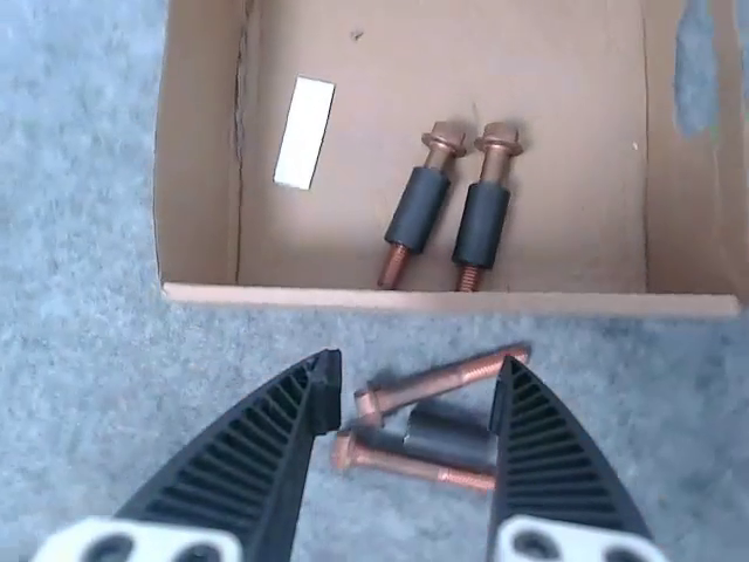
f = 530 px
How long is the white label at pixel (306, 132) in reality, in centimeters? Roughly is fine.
5 cm.
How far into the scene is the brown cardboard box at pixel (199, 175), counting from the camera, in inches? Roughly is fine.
Somewhere near 8 in.
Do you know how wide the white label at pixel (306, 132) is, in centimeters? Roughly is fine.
Around 2 cm, I'd say.
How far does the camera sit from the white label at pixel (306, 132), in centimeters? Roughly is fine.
It's 24 cm away.
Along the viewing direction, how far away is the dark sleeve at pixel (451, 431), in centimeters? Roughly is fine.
Maybe 21 cm.
